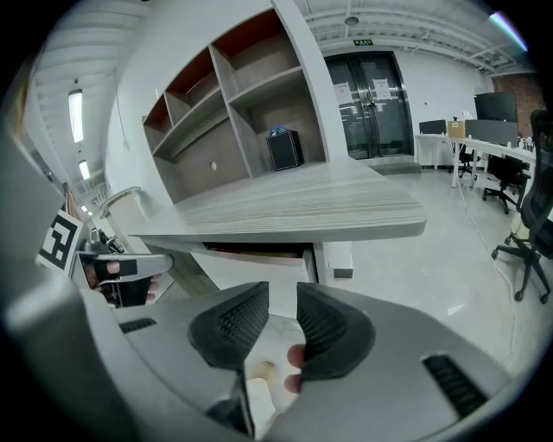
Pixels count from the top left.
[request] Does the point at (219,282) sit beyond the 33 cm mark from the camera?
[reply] No
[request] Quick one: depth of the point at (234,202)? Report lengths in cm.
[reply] 21.5 cm
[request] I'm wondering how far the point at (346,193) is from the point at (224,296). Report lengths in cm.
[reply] 13.7 cm
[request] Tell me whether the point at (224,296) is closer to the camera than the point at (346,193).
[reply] Yes
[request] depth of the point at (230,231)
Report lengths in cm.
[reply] 11.9 cm
